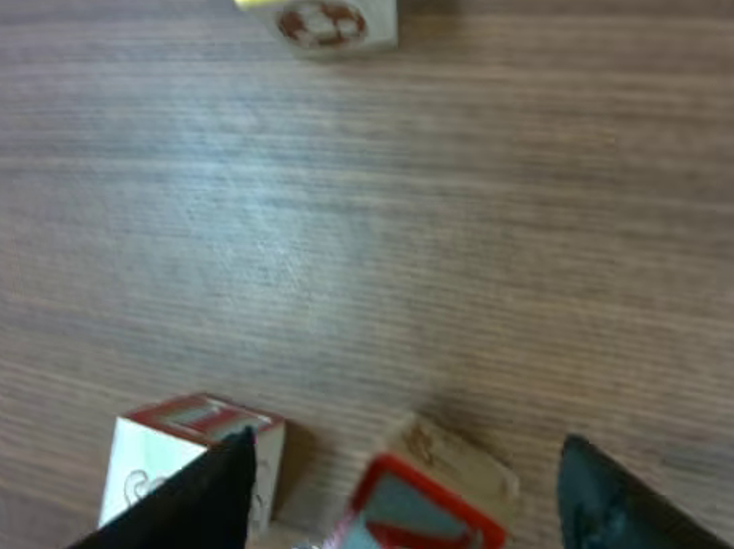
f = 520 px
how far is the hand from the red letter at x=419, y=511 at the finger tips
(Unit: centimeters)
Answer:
around 1.3 centimeters
